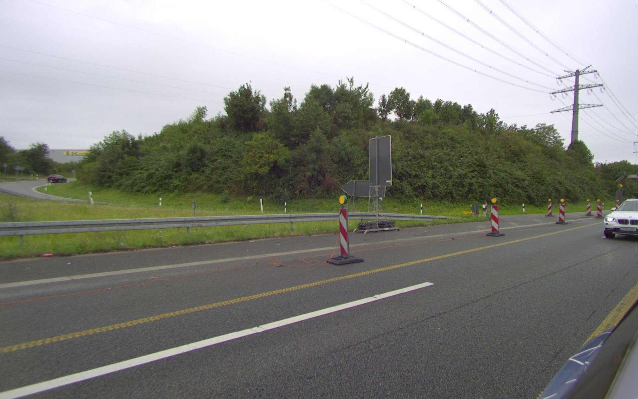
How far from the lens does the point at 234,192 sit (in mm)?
34109

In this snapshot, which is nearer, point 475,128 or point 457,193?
point 457,193

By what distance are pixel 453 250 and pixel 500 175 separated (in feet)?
125

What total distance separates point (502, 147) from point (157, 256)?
55.1 metres

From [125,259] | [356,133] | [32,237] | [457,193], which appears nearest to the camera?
[125,259]

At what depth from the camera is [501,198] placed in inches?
1545

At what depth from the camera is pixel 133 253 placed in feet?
26.9

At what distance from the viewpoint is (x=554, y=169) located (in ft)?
179

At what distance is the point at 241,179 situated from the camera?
34.8 metres

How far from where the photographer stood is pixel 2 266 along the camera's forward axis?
6647mm

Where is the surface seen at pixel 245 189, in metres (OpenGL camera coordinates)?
(-7.27, 0.59, -34.46)

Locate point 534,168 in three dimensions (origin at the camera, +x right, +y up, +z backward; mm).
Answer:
(31071, 3750, -46690)

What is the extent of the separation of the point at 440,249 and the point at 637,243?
284 inches

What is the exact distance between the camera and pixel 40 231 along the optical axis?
823 cm

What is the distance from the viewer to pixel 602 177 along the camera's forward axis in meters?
67.7

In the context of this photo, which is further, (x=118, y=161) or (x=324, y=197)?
(x=118, y=161)

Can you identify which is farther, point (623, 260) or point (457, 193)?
point (457, 193)

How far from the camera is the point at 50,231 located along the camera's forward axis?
834 cm

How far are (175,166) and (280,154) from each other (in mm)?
12986

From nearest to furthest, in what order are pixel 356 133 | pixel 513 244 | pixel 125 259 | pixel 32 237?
1. pixel 125 259
2. pixel 32 237
3. pixel 513 244
4. pixel 356 133

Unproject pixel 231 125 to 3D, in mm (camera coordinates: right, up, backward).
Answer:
(-11745, 9429, -46301)

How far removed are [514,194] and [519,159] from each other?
1341cm

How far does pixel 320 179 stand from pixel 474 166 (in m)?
19.6
